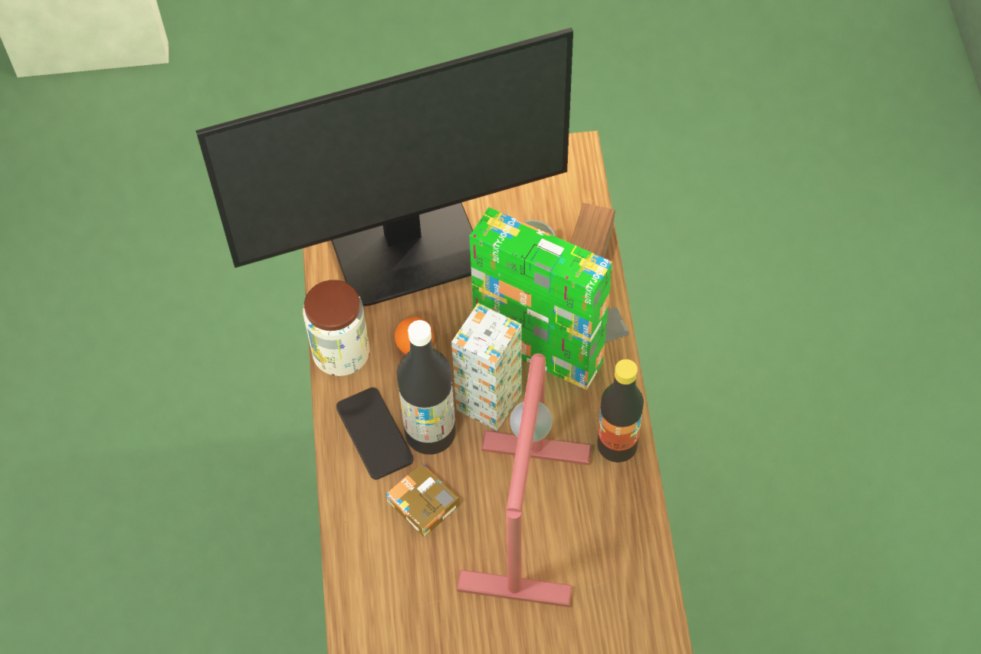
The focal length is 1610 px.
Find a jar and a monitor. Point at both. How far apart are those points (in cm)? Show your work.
Jar: pixel (336, 328), depth ≈ 233.2 cm
Monitor: pixel (394, 164), depth ≈ 236.5 cm
Difference across the image ≈ 25.5 cm
Depth difference = 236.5 − 233.2 = 3.3 cm
Distance = √(difference across the image² + depth difference²) = √(25.5² + 3.3²) = 25.7 cm
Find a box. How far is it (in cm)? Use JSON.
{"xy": [487, 366], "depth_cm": 224.2}
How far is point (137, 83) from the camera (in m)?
3.629
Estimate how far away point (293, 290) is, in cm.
334.1
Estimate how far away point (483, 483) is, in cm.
235.8
